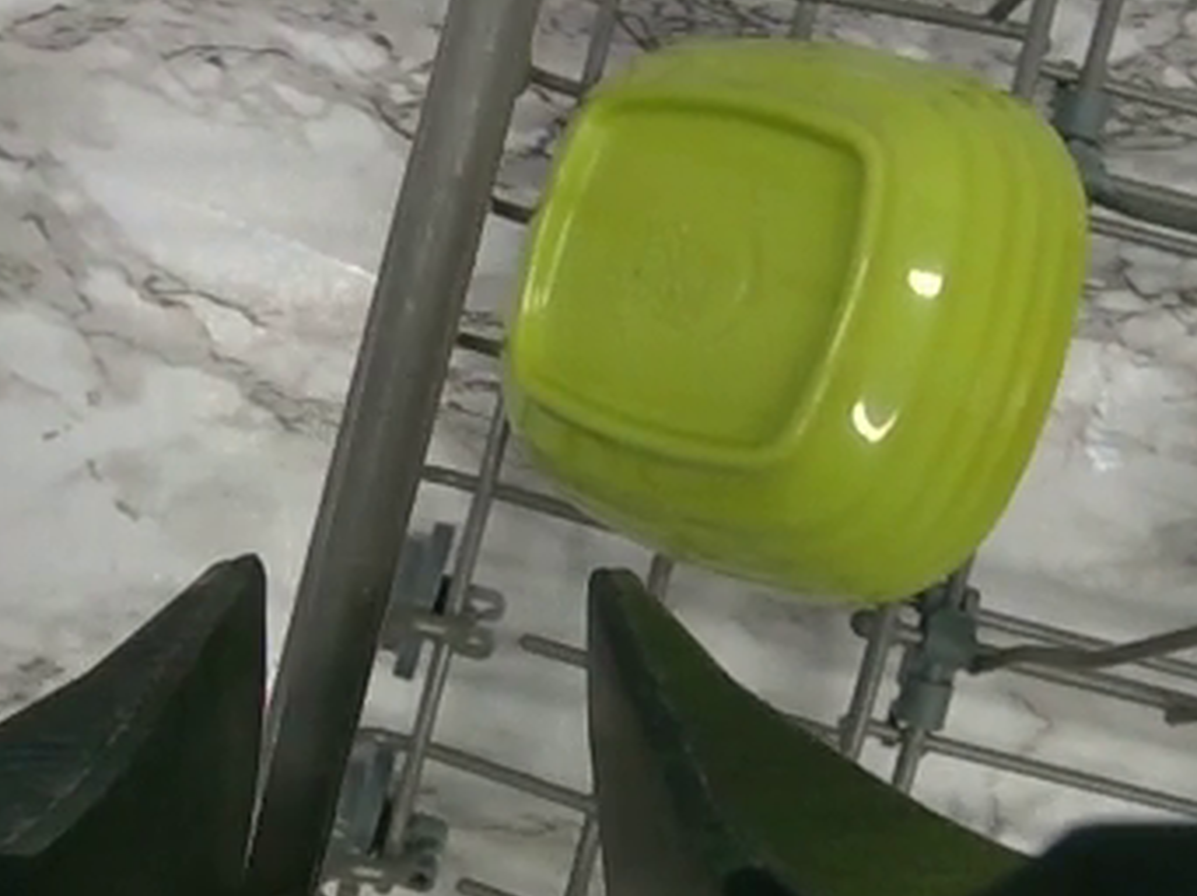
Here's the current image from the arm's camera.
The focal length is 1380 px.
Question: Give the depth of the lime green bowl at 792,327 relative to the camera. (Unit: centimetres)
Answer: Maybe 21.7 centimetres.

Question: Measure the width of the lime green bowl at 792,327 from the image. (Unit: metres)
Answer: My estimate is 0.089 metres.

